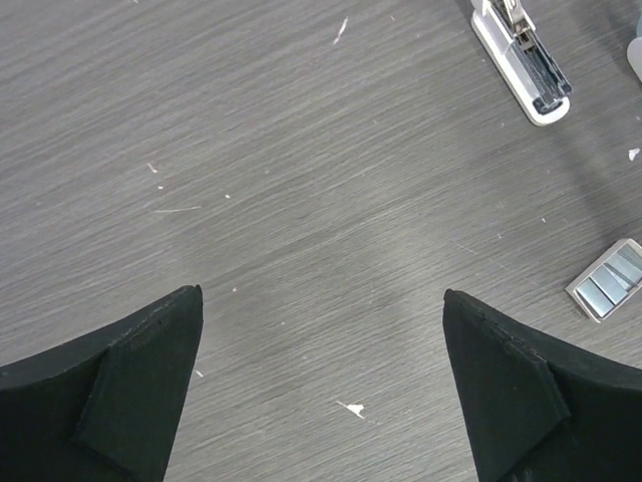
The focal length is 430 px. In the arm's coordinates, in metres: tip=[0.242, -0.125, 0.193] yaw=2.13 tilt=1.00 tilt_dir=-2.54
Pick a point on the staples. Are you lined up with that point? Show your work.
Staples: pixel (614, 279)
Where the gripper would land, going straight down: (342, 296)
Error right in the picture: about 0.194 m
Error up in the picture: about 0.010 m
Picture right, in the arm's axes = (cos(yaw), sin(yaw)) = (cos(2.13), sin(2.13)) = (-0.531, 0.848)
Picture up, in the arm's axes = (-sin(yaw), cos(yaw)) = (-0.848, -0.531)
Move = error right * picture right + error up * picture up = 0.194 * (-0.531, 0.848) + 0.010 * (-0.848, -0.531) = (-0.111, 0.159) m
Goal = tip + move = (0.242, -0.125) + (-0.111, 0.159) = (0.131, 0.034) m
Length of the move = sqrt((-0.111)^2 + 0.159^2) = 0.194 m
Lined up (within 0.02 m)? 0.194 >= 0.02, so no
